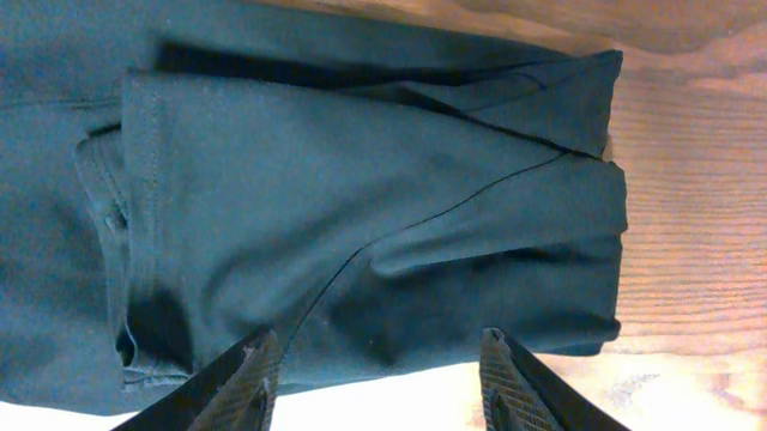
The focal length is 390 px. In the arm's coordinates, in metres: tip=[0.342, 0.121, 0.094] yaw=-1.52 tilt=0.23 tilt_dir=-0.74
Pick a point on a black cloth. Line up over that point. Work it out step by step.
Black cloth: pixel (324, 177)
Going straight down, the gripper lands at: (349, 237)
Gap right in the picture ≈ -0.011 m
Gap up in the picture ≈ 0.029 m
Picture right, in the arm's axes = (cos(yaw), sin(yaw)) = (cos(-1.52), sin(-1.52)) = (0.051, -0.999)
Picture up, in the arm's axes = (-sin(yaw), cos(yaw)) = (0.999, 0.051)
Move = gap right * picture right + gap up * picture up = -0.011 * (0.051, -0.999) + 0.029 * (0.999, 0.051) = (0.028, 0.012) m
New position = tip + move = (0.342, 0.121) + (0.028, 0.012) = (0.370, 0.133) m
Distance to move = sqrt(0.028^2 + 0.012^2) = 0.030 m
Lined up before moving (within 0.02 m)? 0.030 >= 0.02, so no
